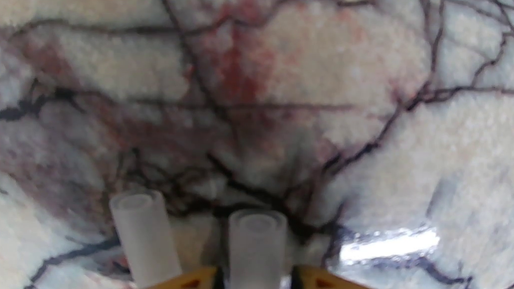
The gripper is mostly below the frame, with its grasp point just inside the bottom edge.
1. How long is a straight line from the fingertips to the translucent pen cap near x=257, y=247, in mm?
approx 16 millimeters
